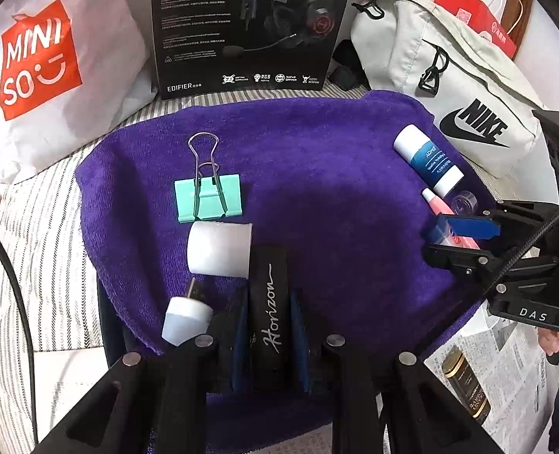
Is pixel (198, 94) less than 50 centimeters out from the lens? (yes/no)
yes
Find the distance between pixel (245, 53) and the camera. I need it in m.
0.212
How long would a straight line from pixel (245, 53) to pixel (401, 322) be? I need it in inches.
11.4
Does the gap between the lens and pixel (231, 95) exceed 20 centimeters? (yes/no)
yes
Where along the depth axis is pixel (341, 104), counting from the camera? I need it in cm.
20.2
